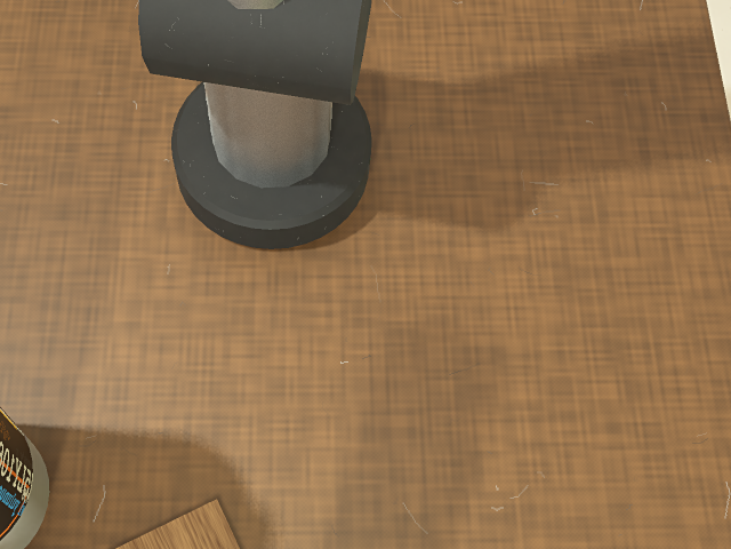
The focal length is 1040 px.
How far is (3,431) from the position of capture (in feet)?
1.625

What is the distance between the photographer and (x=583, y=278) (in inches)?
25.86

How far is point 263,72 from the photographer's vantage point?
19.79 inches

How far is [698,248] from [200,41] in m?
0.353

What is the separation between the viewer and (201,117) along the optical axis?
649mm

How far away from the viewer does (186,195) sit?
0.641 metres

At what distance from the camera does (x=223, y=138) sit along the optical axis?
602mm

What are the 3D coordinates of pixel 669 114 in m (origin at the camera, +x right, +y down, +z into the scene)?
(0.205, -0.108, 0.711)

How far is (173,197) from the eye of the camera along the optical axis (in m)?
0.664

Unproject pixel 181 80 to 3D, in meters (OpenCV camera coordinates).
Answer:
(-0.125, -0.132, 0.701)

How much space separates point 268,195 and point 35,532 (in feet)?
0.774

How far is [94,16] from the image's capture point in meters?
0.719

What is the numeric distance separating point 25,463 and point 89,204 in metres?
0.191

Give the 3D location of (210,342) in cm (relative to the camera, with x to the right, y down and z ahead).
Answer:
(-9.4, 4.1, 62.5)

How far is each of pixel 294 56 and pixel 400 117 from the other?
21.4 centimetres

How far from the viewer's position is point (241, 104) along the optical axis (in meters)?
0.554
